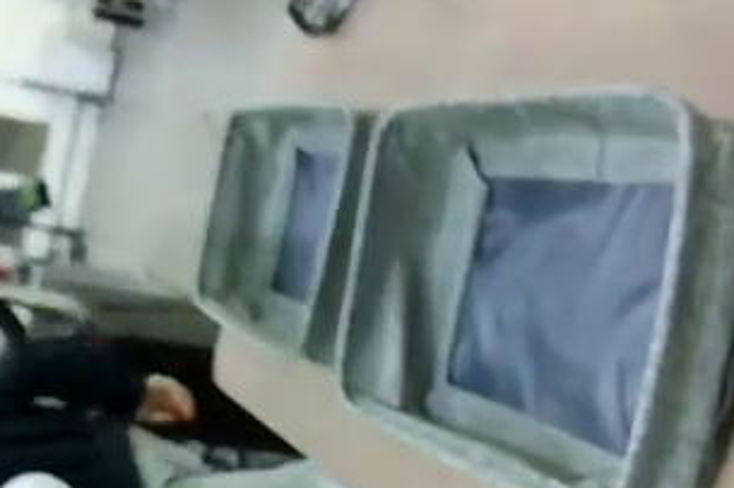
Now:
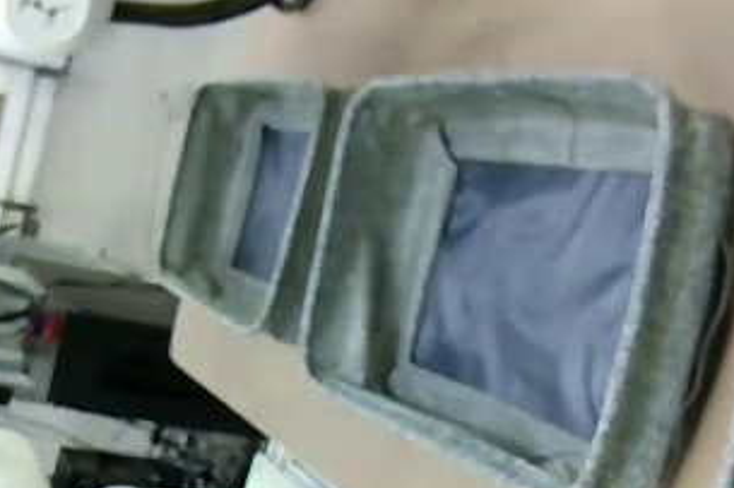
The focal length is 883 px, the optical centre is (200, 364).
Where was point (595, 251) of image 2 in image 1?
[626, 267]
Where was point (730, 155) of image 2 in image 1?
out of view
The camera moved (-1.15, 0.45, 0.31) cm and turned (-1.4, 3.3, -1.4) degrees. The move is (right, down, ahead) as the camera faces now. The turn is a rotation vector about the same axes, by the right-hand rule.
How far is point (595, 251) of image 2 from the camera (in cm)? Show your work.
Same point in image 1: (626, 267)
Lens distortion: too large to triangulate
Depth: about 48.7 cm
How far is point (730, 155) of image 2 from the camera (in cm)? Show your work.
Same point in image 1: out of view, so can't triangulate
Depth: about 38.0 cm
